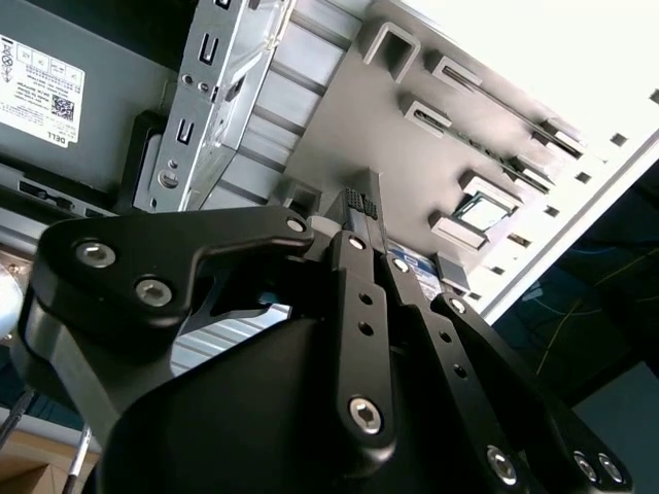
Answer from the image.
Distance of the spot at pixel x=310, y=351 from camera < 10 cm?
Yes
